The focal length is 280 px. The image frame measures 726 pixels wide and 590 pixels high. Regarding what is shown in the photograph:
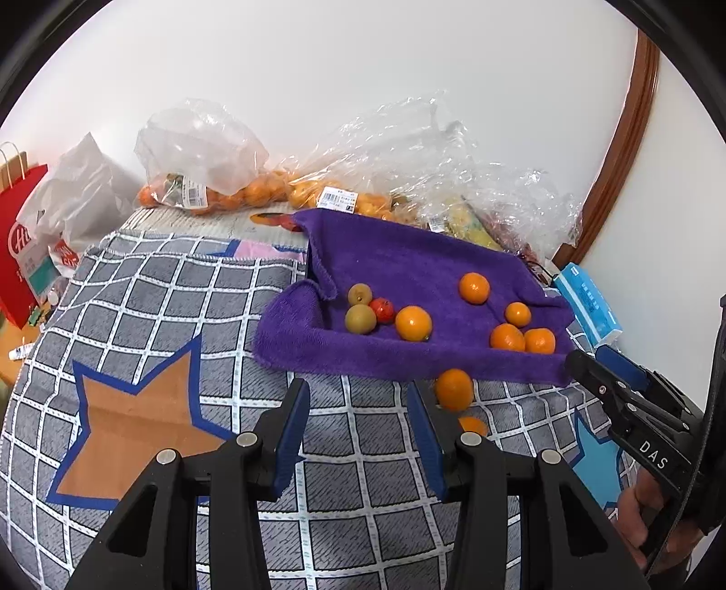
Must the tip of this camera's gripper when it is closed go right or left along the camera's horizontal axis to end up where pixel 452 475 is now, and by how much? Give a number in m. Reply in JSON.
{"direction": "right", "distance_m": 0.028}

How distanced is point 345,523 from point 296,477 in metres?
0.042

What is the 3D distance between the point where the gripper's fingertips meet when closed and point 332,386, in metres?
0.082

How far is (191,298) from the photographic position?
0.746 feet

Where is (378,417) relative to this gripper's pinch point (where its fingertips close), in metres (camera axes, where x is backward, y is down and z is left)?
(-0.070, 0.042, -0.016)

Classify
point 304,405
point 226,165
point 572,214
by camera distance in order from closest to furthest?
point 304,405 → point 226,165 → point 572,214

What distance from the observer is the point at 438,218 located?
15.99 inches

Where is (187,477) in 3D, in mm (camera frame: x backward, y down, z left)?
(-61, 48, 50)

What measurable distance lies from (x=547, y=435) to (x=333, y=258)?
0.308 m

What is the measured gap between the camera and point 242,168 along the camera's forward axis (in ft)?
0.786

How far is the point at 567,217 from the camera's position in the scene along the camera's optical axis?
1.462ft

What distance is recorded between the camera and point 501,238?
16.72 inches

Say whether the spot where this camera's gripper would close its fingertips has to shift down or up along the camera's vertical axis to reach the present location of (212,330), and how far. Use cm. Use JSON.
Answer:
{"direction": "up", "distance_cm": 2.2}

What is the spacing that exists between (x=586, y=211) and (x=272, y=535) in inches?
34.27

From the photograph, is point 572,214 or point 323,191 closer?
point 323,191

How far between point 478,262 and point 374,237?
169 mm

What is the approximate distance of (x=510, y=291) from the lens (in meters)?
0.382

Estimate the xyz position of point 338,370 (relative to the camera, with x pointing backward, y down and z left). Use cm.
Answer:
(-21.2, 4.3, 1.4)

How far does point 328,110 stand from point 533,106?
1.339 feet

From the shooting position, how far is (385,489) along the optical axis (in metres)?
0.158

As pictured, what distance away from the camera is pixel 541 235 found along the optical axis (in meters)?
0.468

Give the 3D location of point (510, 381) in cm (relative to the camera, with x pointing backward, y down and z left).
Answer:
(-25.8, 7.0, -16.2)

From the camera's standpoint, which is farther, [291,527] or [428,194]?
[428,194]

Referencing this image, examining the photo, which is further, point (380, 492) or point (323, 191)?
point (323, 191)

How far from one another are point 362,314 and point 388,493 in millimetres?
143

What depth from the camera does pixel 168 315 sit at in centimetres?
20.9

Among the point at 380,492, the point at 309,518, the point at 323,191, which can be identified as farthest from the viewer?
the point at 323,191
